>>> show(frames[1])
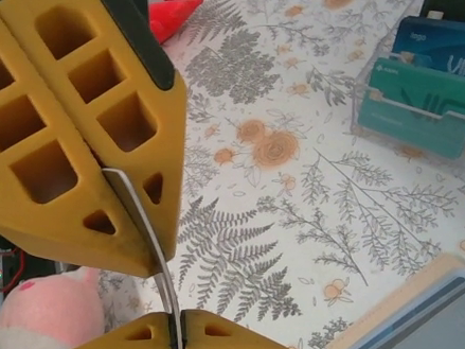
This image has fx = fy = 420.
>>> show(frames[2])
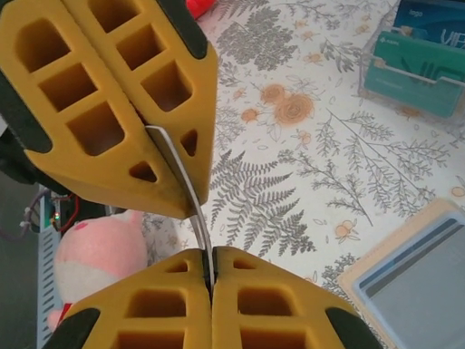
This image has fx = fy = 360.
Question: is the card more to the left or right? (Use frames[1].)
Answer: right

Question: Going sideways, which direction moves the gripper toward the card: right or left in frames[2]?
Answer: right

